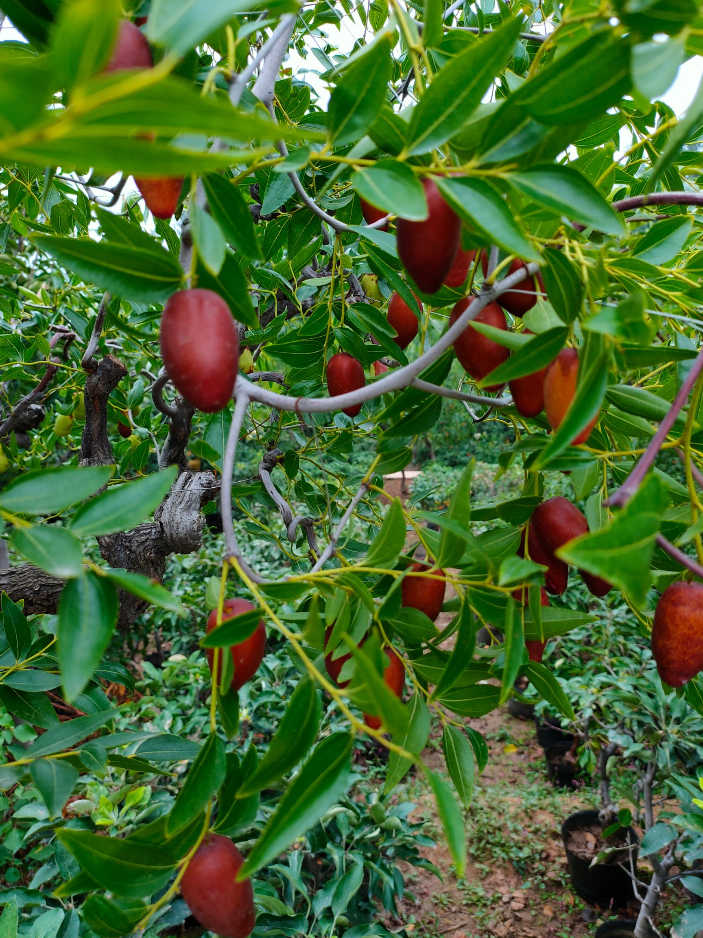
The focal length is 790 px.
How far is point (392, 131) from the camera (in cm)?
29.2
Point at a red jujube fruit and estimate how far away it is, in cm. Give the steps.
Position in the image: (201, 348)
Edge pixels: (189, 290), (212, 413)
Apparent size = √((212 − 189)² + (413 − 290)²) = 125 px
Physical size ≈ 4.4 cm
Distance = focal length × physical size ÷ apparent size = 790 × 4.4 ÷ 125 = 27.8 cm
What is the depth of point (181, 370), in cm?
27.6
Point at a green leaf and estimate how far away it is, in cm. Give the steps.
Position in the image: (116, 266)
Edge pixels: (32, 240), (178, 285)
Apparent size = √((178 − 32)² + (285 − 240)²) = 153 px
Physical size ≈ 5.6 cm
Distance = focal length × physical size ÷ apparent size = 790 × 5.6 ÷ 153 = 28.9 cm
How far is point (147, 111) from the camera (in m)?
0.18
